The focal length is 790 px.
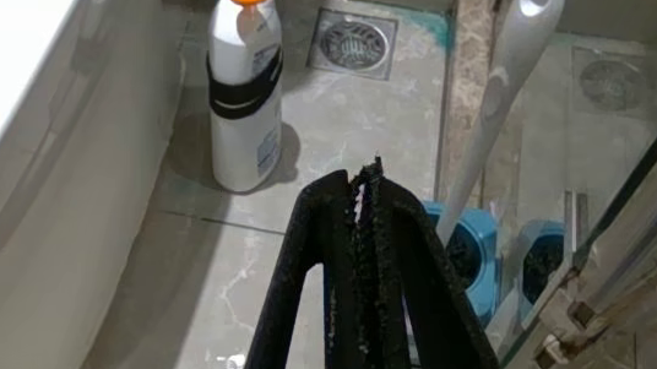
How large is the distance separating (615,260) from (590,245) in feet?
0.096

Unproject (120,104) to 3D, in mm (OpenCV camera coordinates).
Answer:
(-189, -72, 703)

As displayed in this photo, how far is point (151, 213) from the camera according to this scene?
821 millimetres

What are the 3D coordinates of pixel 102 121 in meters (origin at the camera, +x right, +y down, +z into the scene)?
(-0.194, -0.054, 0.662)

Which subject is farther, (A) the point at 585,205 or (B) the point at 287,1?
(B) the point at 287,1

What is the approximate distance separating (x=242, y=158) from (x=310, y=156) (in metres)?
0.111

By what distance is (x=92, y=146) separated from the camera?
65.7cm

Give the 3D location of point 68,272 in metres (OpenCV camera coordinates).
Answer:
(-0.220, 0.073, 0.646)

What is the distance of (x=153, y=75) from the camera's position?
0.802 metres

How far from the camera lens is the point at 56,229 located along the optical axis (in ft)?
1.992

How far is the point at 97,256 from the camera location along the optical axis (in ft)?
2.286

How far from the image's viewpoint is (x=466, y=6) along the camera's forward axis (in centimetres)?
97.2

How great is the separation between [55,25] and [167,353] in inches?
15.59

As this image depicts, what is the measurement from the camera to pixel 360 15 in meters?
1.005

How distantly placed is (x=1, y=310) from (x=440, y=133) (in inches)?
20.96

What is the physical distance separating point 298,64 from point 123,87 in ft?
0.960

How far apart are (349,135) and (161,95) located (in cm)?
21.7

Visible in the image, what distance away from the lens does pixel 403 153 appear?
90.4cm

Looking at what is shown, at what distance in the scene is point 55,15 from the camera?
1.432 feet
